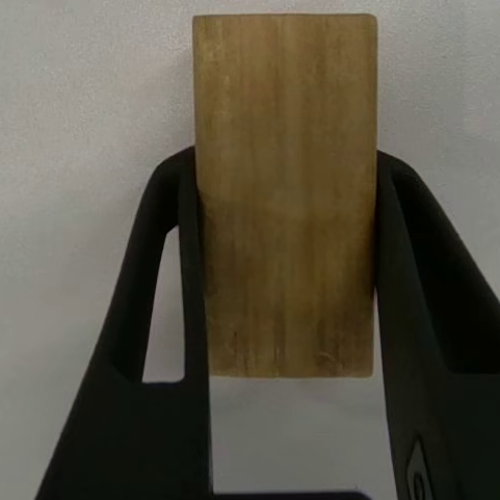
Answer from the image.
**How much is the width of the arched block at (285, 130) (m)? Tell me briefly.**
Probably around 0.028 meters.

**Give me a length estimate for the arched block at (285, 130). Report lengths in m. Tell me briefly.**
I'd put the arched block at (285, 130) at 0.059 meters.

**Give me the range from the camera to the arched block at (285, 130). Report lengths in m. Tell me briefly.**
0.105 meters from the camera.

